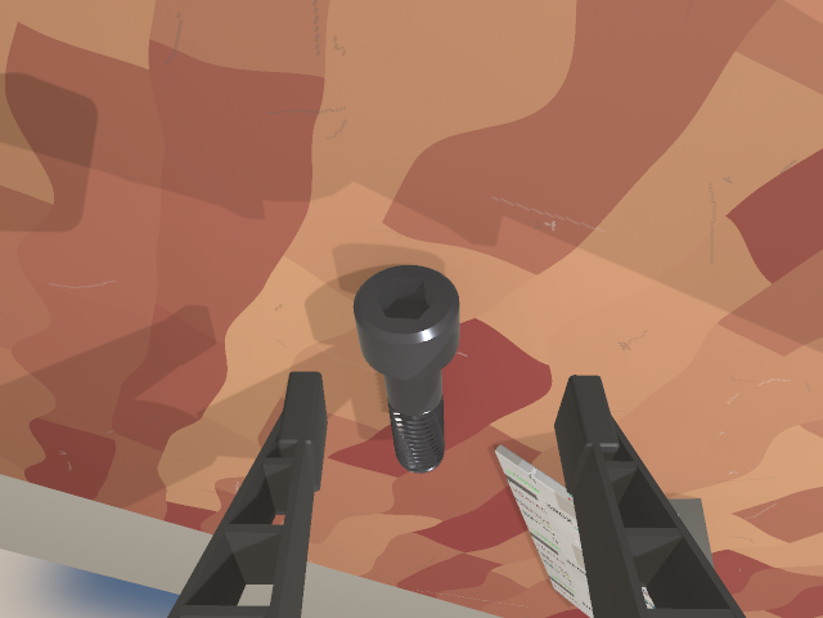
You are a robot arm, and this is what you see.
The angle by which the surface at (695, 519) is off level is 90°.
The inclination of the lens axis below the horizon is 41°.
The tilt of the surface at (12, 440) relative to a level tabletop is 0°.
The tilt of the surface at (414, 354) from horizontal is 15°.
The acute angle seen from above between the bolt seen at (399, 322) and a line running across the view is 87°.
